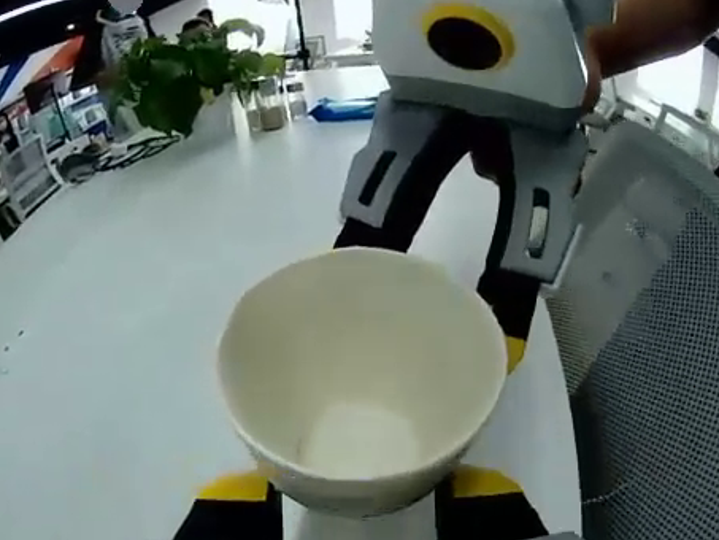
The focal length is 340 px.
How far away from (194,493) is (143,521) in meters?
0.046

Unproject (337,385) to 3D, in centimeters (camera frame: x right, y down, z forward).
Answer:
(-0.8, 4.1, 11.4)

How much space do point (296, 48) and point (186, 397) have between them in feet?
7.110

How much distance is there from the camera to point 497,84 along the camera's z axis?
9.2cm

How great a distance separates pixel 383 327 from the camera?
0.112m

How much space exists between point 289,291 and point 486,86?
9.4 centimetres

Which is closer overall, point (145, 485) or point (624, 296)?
point (145, 485)

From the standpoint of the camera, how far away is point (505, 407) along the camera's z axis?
0.621 ft

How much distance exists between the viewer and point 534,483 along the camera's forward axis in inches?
5.85

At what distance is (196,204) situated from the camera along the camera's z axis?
0.434 m

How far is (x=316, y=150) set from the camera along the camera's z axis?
1.772ft

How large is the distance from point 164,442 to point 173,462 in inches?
0.71

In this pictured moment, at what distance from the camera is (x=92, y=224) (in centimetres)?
45.1

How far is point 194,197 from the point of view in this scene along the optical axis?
0.450 meters

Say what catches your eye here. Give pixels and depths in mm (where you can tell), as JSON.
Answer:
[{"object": "white table", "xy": [92, 359], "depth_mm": 232}, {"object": "potted plant", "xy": [180, 73], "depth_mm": 482}, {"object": "grey mesh chair", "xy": [710, 391]}]

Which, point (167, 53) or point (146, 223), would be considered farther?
point (167, 53)

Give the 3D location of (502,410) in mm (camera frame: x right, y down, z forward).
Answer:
(93, 88, 188)

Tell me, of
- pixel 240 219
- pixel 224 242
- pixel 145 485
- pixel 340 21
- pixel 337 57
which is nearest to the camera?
pixel 145 485
